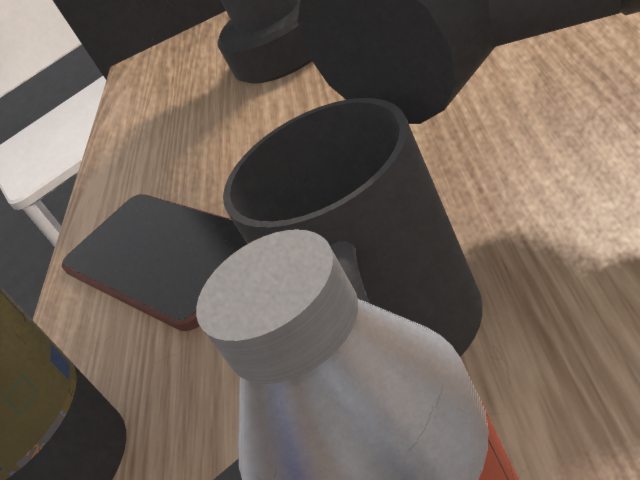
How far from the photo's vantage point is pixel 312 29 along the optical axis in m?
0.304

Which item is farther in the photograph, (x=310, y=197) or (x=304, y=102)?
(x=304, y=102)

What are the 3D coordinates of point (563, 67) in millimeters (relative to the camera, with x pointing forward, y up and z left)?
(434, 97, -137)

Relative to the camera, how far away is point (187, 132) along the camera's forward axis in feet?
1.913

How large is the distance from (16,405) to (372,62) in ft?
0.632

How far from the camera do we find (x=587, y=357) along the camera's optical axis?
28.4 centimetres

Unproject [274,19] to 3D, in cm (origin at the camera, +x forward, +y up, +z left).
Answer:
(57.4, 16.4, 3.4)

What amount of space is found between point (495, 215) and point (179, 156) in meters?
0.272

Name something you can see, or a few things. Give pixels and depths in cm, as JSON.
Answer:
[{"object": "phone", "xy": [155, 257], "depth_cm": 45.0}]

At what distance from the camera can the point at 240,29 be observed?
0.587 meters

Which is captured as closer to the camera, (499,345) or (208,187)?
(499,345)

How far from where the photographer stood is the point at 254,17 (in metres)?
0.572

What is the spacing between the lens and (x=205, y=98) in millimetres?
618

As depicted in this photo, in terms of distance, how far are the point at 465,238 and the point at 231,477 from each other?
15.1 cm

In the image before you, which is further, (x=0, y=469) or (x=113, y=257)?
(x=113, y=257)

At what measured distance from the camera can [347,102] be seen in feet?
1.004

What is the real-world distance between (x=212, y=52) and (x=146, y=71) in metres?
0.077

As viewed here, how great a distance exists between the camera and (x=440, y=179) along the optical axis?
404mm
